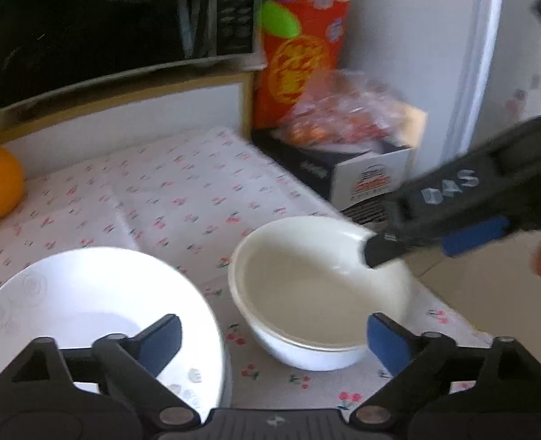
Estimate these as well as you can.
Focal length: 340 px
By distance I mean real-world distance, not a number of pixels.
| Distance (the spot at pixel (40, 10), the spot at pixel (313, 149)) | 561 mm |
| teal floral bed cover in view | 0 |
| white plate position in the image | (67, 294) |
